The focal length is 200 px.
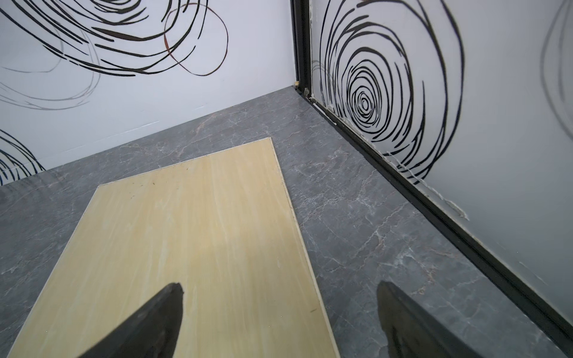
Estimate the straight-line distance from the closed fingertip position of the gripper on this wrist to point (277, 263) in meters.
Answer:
0.116

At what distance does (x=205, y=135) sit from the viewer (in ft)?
1.310

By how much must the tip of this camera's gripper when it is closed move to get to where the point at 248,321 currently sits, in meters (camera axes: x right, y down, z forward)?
(-0.029, 0.068, 0.082)

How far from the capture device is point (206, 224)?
0.829 feet

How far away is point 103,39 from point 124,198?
277mm

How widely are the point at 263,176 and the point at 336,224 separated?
122 millimetres

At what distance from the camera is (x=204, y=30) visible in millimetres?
397

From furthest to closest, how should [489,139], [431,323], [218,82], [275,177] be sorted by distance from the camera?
[218,82]
[275,177]
[489,139]
[431,323]

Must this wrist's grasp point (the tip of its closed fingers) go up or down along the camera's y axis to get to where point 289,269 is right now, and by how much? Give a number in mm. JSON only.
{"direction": "down", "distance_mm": 35}

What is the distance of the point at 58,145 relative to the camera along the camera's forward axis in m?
0.426

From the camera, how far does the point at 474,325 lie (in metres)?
0.156

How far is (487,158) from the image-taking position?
0.660 feet

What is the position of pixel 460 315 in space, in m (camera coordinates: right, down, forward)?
(0.145, 0.104, 0.162)

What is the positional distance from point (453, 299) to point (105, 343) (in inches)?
9.15

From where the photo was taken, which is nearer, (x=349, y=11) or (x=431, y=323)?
(x=431, y=323)

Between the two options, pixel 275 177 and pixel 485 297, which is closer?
pixel 485 297

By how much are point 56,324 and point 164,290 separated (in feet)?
0.768

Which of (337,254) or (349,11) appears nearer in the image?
(337,254)

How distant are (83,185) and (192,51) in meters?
0.311

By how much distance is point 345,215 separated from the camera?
23.6 cm

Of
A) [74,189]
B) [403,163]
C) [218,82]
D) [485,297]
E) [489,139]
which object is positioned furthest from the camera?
[218,82]

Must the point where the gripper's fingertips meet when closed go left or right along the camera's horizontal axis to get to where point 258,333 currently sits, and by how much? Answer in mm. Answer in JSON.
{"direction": "left", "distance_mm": 20}

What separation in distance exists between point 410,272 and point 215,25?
0.491 metres

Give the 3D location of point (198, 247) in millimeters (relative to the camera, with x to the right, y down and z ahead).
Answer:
(-96, 75, 234)

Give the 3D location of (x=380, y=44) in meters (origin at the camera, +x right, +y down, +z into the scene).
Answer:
(0.139, -0.173, 0.278)

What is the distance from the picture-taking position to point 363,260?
0.201 m

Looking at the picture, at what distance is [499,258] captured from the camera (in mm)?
218
